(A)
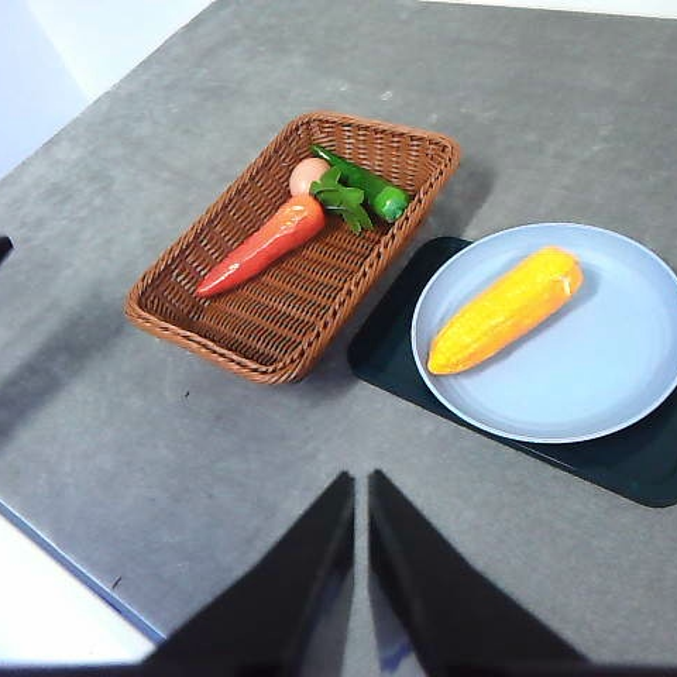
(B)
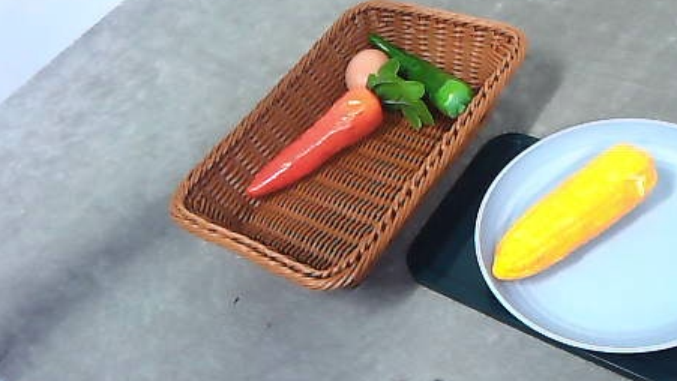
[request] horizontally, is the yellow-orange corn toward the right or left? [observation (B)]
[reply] right
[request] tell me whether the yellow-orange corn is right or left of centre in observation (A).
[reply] right
